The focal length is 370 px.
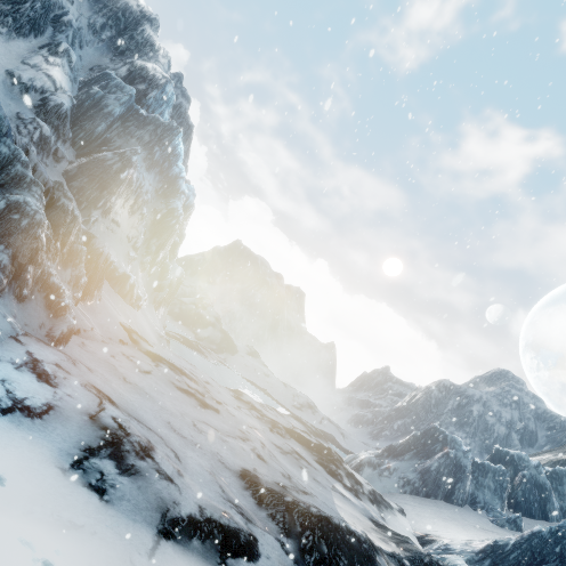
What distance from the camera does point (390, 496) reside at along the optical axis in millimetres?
26506

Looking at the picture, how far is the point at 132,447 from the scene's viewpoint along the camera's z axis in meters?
7.67

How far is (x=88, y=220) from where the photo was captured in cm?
2098

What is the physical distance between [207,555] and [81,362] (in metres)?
7.21

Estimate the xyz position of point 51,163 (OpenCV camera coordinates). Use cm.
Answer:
(-1393, -714, 2111)

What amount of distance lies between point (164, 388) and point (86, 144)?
62.3 feet

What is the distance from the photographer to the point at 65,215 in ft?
43.2

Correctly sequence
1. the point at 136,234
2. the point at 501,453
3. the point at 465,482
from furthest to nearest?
1. the point at 501,453
2. the point at 465,482
3. the point at 136,234

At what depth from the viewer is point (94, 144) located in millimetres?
24762

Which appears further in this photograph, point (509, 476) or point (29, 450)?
point (509, 476)

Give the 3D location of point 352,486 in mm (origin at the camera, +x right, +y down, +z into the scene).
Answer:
(3704, 11236, 20203)

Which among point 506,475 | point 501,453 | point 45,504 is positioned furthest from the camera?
point 501,453

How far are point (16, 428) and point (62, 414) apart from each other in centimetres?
117

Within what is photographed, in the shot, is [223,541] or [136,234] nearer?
[223,541]

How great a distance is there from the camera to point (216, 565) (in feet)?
21.1

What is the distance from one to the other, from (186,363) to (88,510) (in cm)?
1849

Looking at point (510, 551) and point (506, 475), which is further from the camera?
point (506, 475)

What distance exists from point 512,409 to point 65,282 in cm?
8678

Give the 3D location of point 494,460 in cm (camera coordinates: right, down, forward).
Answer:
(1947, 1653, 3507)

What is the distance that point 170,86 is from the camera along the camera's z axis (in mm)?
31024

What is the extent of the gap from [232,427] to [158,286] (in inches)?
642

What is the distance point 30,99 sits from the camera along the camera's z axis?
20.5 meters

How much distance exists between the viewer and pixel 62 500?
5.42 m
